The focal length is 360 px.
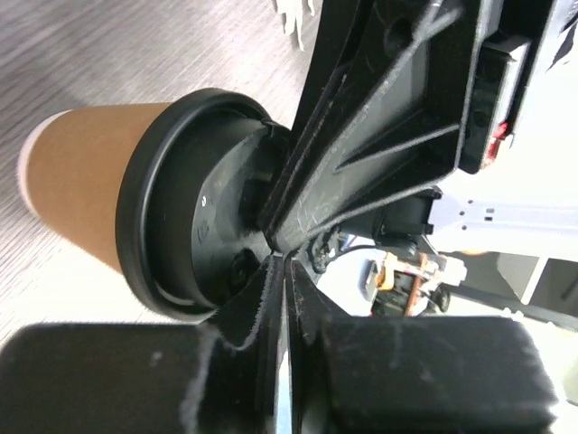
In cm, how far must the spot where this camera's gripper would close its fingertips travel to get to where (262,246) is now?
1.2

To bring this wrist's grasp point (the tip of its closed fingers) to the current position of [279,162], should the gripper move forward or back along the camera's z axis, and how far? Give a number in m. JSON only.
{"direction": "back", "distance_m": 0.020}

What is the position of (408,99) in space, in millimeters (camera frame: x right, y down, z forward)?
(41, -41, 123)

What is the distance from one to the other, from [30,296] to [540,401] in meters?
0.202

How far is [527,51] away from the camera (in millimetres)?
109

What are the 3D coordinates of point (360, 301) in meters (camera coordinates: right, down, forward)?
(0.171, 0.199, 0.855)

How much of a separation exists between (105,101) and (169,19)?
65mm

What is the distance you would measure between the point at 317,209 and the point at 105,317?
0.157 m

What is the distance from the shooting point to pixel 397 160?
0.141 metres

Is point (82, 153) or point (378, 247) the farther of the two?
point (378, 247)

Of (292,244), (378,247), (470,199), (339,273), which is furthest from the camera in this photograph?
(339,273)

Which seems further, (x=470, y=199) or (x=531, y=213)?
(x=470, y=199)

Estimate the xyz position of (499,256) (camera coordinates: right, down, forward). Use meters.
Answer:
(0.724, 0.129, 1.213)

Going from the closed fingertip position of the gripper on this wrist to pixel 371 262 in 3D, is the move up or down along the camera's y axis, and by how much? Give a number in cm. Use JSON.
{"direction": "down", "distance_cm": 8.8}

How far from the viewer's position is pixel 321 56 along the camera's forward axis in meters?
0.120

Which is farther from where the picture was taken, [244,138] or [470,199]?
[470,199]

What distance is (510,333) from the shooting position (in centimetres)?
3.4

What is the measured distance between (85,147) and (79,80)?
67 mm

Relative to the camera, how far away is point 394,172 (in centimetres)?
14.4

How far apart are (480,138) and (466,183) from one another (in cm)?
33.8

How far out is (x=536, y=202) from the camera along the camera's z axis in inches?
14.98

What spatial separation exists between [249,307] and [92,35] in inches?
6.26

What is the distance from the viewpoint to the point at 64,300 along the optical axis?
185 millimetres

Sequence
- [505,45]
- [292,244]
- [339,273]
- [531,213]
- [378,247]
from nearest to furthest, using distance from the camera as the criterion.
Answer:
[505,45]
[292,244]
[531,213]
[378,247]
[339,273]

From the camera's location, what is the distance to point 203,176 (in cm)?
10.4

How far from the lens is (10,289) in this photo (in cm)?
16.0

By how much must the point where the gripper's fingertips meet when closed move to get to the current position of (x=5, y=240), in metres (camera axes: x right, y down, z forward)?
(-0.122, -0.009, 0.005)
